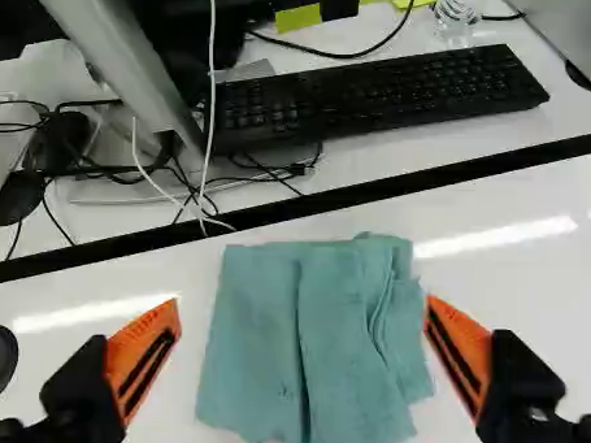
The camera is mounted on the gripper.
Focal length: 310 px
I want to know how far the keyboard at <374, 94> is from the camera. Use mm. 400 mm
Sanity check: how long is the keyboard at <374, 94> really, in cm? 41.8 cm
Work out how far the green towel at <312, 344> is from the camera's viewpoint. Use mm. 290 mm
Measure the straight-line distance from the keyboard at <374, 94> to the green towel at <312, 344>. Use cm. 31.9 cm
